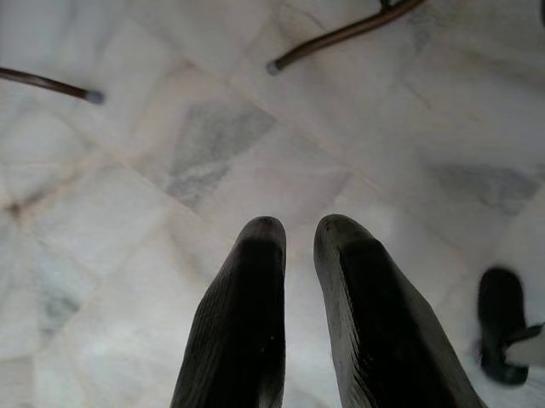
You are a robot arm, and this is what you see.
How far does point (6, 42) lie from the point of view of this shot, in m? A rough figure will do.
0.84 m
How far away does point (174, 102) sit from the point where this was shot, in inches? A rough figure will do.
30 in
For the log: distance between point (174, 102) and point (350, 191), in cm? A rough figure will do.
43 cm
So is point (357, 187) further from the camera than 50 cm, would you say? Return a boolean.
True
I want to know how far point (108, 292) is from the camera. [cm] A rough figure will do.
73 cm
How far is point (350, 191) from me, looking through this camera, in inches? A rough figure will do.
26 in
